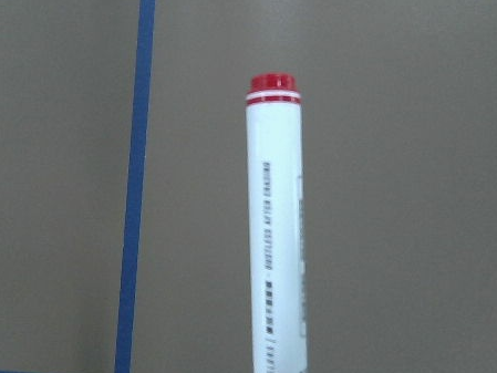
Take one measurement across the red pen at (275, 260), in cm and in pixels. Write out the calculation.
Actual size ≈ 1.3 cm
Endpoints: (250, 261), (303, 260)
Size in pixels = sqrt((303 - 250)^2 + (261 - 260)^2) = 53 px
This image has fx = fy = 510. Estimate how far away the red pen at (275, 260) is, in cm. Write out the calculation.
Distance from the camera = focal length * actual size / size in pixels = 510 * 1.3 / 53 = 12.5 cm
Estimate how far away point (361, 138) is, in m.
0.329
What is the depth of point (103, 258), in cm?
33.3
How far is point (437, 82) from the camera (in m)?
0.328
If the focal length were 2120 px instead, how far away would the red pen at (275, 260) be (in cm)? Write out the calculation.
Distance from the camera = focal length * actual size / size in pixels = 2120 * 1.3 / 53 = 52.0 cm
